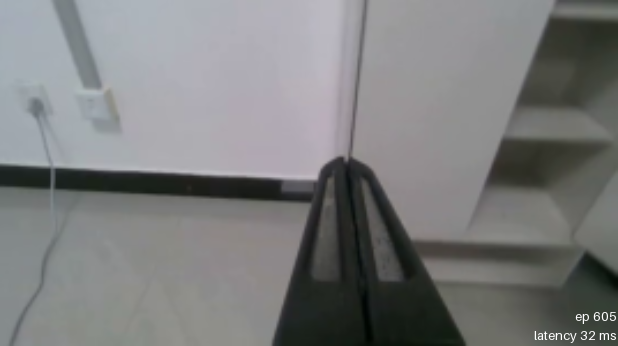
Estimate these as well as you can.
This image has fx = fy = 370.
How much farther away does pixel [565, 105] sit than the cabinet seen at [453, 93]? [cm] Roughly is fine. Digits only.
19

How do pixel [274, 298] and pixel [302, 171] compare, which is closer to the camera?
pixel [274, 298]

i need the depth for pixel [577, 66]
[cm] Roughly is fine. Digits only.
67

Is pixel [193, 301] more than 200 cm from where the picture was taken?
no

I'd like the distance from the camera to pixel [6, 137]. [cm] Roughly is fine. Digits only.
83

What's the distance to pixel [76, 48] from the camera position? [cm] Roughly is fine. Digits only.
70

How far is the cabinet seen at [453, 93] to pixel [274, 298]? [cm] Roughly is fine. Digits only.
48

